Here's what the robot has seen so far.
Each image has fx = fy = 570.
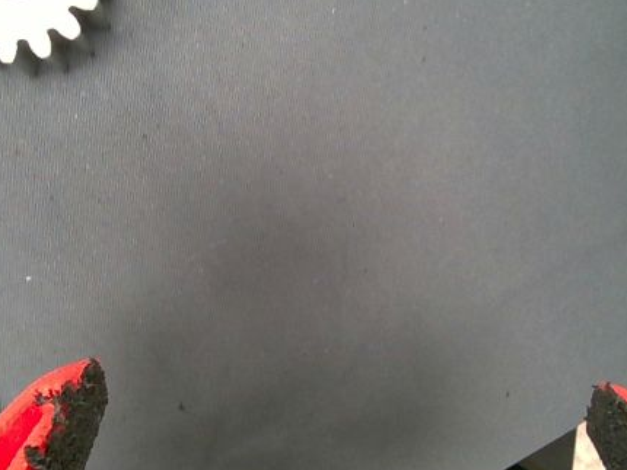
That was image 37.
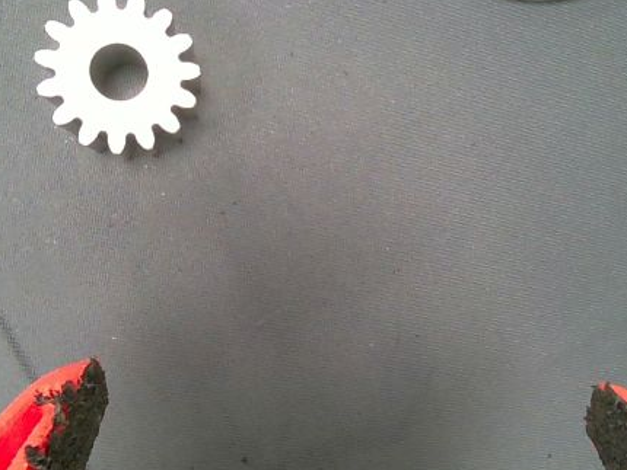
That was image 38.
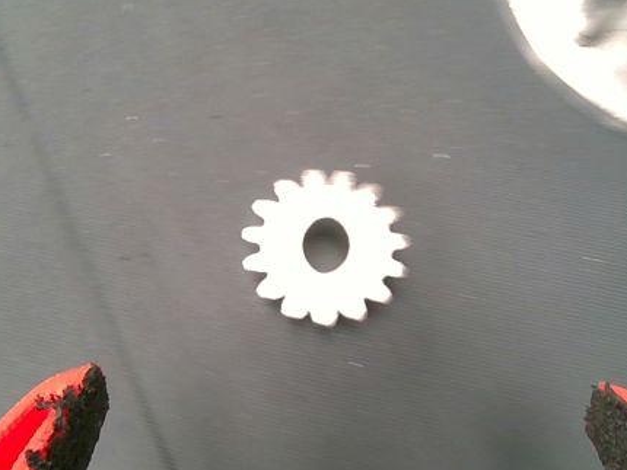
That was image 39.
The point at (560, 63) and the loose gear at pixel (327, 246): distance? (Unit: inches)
around 3.8 inches
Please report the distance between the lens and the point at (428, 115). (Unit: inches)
around 7.2 inches
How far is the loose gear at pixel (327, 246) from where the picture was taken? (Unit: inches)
around 6.4 inches
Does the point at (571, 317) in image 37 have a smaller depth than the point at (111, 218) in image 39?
no
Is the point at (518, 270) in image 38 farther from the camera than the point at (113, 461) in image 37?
yes
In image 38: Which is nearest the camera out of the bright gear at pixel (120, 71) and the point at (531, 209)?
the bright gear at pixel (120, 71)
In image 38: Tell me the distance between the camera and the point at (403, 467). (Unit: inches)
around 7.7 inches
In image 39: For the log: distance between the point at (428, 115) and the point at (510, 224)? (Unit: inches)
around 1.7 inches
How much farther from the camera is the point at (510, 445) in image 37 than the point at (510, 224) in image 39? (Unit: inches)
1.0 inches
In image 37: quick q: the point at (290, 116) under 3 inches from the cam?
no
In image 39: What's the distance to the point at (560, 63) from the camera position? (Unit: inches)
around 7.2 inches
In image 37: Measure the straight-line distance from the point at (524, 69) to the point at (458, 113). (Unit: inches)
around 1.1 inches
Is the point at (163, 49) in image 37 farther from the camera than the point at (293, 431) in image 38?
no
